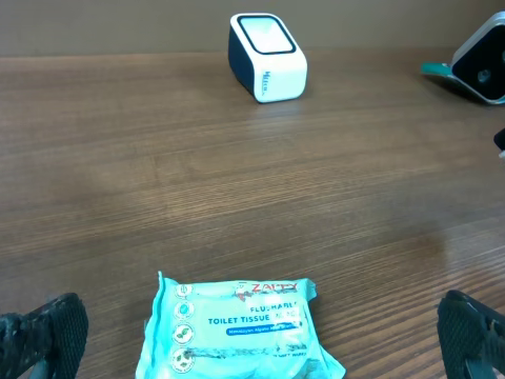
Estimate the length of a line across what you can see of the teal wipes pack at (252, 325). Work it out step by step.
True size ≈ 10.8 cm
Opposite edges: (146, 325), (312, 325)
Size in the image = 312 - 146 = 166 px
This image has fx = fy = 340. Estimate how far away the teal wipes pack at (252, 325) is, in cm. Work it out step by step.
Depth = focal length * true size / size in the image = 340 * 10.8 / 166 = 22.1 cm
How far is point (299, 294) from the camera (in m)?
0.235
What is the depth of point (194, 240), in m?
0.302
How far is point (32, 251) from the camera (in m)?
0.273
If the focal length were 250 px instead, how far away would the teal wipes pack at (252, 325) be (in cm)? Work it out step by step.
Depth = focal length * true size / size in the image = 250 * 10.8 / 166 = 16.3 cm
